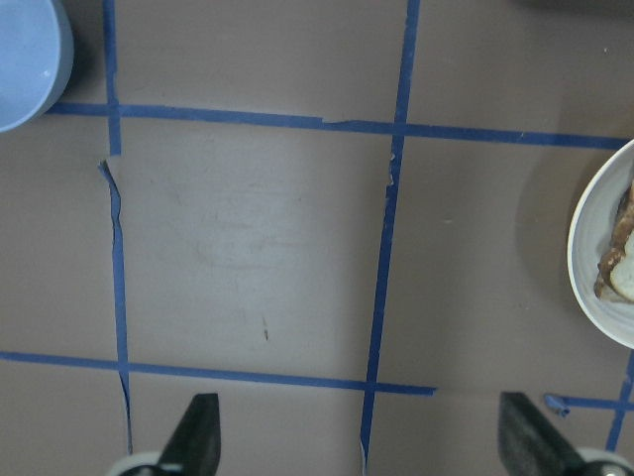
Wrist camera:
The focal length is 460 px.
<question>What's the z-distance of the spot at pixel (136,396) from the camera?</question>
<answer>45.2 centimeters</answer>
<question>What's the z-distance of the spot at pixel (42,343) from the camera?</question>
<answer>44.0 centimeters</answer>
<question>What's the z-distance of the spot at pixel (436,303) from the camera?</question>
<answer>41.8 centimeters</answer>
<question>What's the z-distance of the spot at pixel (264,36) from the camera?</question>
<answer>36.4 centimeters</answer>
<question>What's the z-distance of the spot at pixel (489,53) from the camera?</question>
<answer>36.3 centimeters</answer>
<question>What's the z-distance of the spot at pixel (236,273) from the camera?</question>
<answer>41.6 centimeters</answer>
